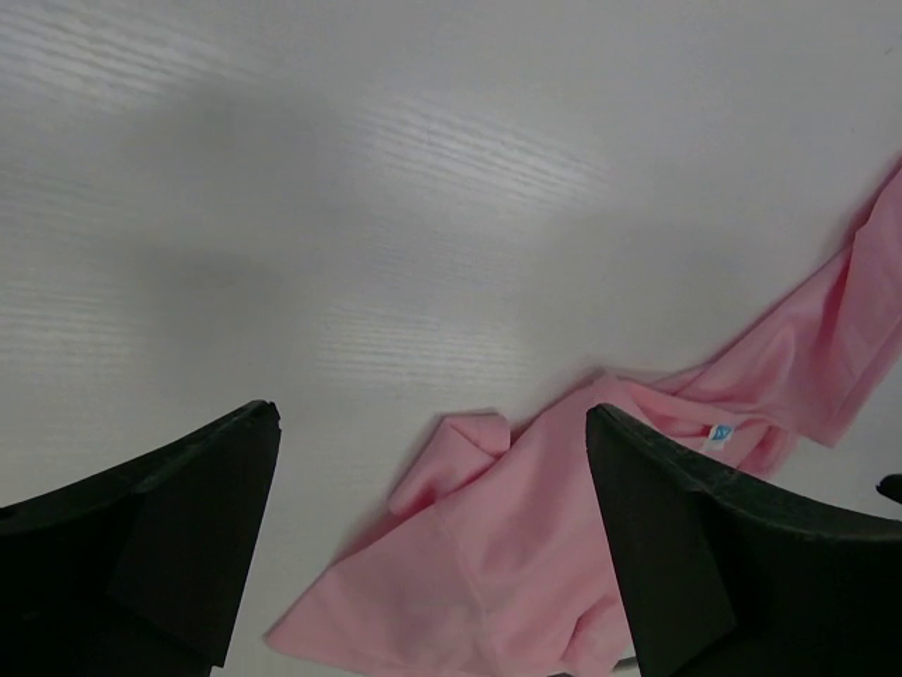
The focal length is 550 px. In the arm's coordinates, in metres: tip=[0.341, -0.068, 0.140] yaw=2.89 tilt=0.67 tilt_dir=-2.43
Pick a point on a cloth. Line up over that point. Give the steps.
Cloth: at (489, 581)
Going straight down, the gripper lands at: (330, 296)
Error right in the picture ≈ 0.068 m
Error up in the picture ≈ -0.163 m
Picture right, in the arm's axes = (cos(yaw), sin(yaw)) = (cos(2.89), sin(2.89)) = (-0.969, 0.249)
Picture up, in the arm's axes = (-sin(yaw), cos(yaw)) = (-0.249, -0.969)
Move = error right * picture right + error up * picture up = 0.068 * (-0.969, 0.249) + (-0.163) * (-0.249, -0.969) = (-0.025, 0.175) m
Goal = tip + move = (0.341, -0.068) + (-0.025, 0.175) = (0.316, 0.107) m
Distance to move = sqrt((-0.025)^2 + 0.175^2) = 0.177 m
Lined up already (within 0.02 m)? 0.177 >= 0.02, so no
